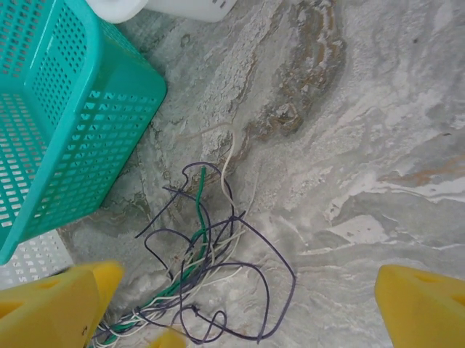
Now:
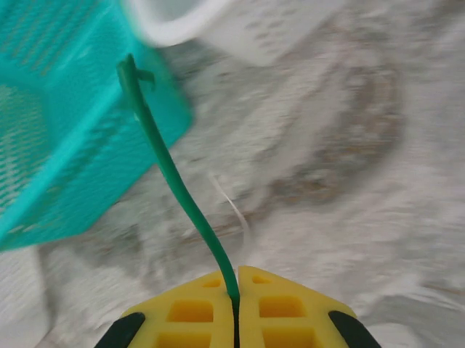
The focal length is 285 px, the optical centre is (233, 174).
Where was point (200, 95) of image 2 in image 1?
[168, 61]
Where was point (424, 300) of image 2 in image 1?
[380, 191]
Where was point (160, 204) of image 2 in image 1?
[155, 169]
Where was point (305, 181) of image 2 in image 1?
[273, 118]
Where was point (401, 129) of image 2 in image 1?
[344, 52]
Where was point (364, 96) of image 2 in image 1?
[309, 29]
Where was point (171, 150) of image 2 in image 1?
[153, 118]
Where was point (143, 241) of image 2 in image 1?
[149, 204]
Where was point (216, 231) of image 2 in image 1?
[209, 179]
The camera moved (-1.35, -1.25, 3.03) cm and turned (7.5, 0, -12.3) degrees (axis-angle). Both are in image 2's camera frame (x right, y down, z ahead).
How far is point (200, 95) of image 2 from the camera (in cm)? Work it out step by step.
Match in image 1: (168, 61)
Lens distortion: small
Corrected for the turn = (168, 61) rotated by (-7.5, 0, 12.3) degrees = (191, 91)
Disparity in x = 191 − 200 = -9 px, too small to triangulate
Estimated depth ≈ 27.5 cm
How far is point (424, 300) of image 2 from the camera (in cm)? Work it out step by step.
Match in image 1: (380, 191)
Lens distortion: small
Corrected for the turn = (380, 191) rotated by (-7.5, 0, 12.3) degrees = (372, 261)
Disparity in x = 372 − 424 = -52 px
Pixels from centre = 372 − 233 = 139 px
Depth = (focal length × move right − pixels from centre × move ahead) / disparity = (285 × (-1.35) − 139 × 3.03) / (-52) = (-384.75 − 421.17) / (-52) = -805.92 / (-52) = 15.5 cm
